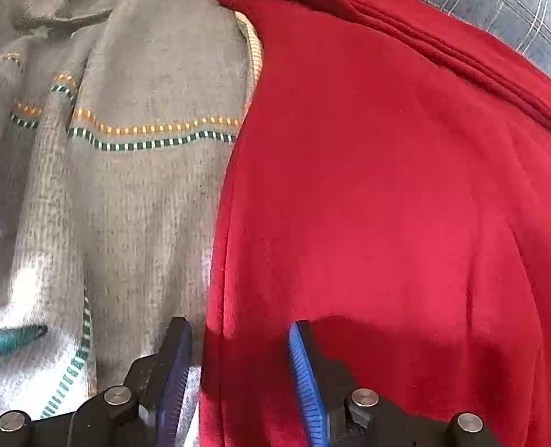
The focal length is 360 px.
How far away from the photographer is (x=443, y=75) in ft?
0.717

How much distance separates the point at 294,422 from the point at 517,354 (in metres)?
0.111

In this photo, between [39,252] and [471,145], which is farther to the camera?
[471,145]

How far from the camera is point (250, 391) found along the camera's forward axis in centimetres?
10.8

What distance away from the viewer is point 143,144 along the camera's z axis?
0.137 m

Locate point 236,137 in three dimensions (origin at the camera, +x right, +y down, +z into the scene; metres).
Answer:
(-0.016, -0.037, 0.148)

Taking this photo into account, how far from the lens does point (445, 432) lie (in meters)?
0.069

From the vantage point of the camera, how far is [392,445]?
0.199 ft

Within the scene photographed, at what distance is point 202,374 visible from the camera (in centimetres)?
10.8

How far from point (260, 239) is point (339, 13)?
0.190 m

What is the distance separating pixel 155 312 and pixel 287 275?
4.8 cm

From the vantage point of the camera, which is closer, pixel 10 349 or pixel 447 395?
pixel 10 349

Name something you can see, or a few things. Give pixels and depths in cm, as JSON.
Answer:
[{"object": "red cloth", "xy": [406, 192], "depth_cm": 15.7}, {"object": "grey blanket", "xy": [139, 192], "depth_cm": 12.7}]

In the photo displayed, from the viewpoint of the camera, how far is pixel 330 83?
173 millimetres

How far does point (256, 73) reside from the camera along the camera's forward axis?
168mm

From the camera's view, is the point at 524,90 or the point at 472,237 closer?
the point at 472,237

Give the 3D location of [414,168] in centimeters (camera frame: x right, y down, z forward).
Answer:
(6.8, -2.7, 16.5)

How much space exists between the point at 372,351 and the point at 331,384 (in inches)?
1.79
